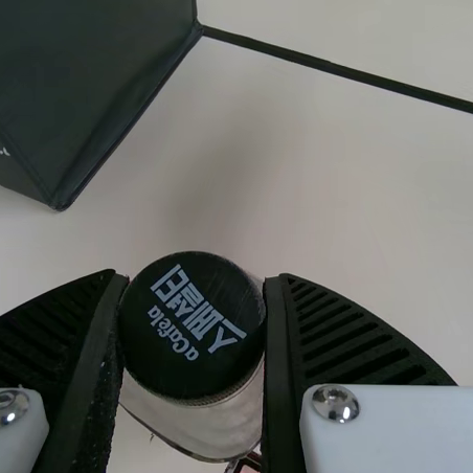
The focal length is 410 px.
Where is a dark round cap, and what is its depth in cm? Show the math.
Position in the image: (190, 314)
Edge pixels: (191, 251), (191, 400)
Span in the image = 400 - 251 = 149 px
Physical span ≈ 3.9 cm
Depth = focal length × physical span / span in the image = 410 × 3.9 / 149 = 10.7 cm
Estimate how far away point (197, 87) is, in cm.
45.4
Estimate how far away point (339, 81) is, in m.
0.45
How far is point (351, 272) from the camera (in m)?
0.35
